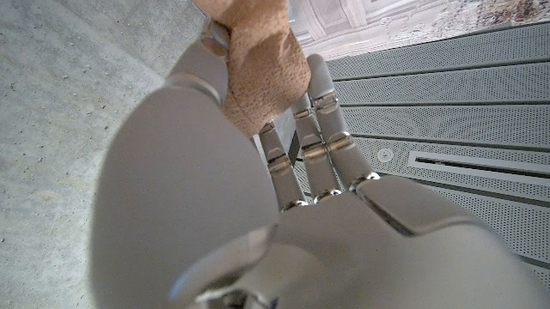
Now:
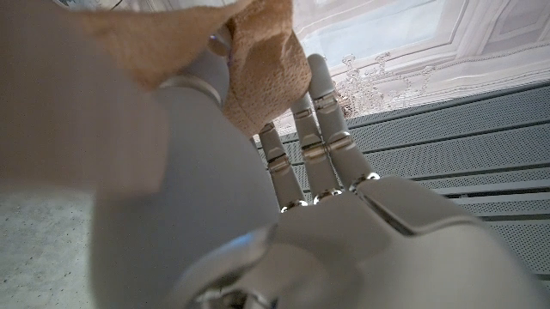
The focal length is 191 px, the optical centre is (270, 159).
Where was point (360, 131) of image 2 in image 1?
[480, 74]
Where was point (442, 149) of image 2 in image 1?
out of view
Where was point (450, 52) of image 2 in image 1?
out of view
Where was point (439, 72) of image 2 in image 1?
out of view
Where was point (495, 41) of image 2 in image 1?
out of view
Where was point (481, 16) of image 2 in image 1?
out of view
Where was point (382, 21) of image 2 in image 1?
out of view
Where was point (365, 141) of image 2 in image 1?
[484, 88]
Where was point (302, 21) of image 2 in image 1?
out of view
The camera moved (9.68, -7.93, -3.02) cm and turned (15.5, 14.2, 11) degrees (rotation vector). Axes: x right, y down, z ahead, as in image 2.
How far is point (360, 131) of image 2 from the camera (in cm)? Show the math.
Match in image 1: (480, 74)
Lens distortion: small, but non-square pixels can throw off triangulation
Depth ≈ 125.6 cm
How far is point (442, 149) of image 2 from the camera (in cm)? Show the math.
Match in image 1: out of view, so can't triangulate
Depth ≈ 100.2 cm
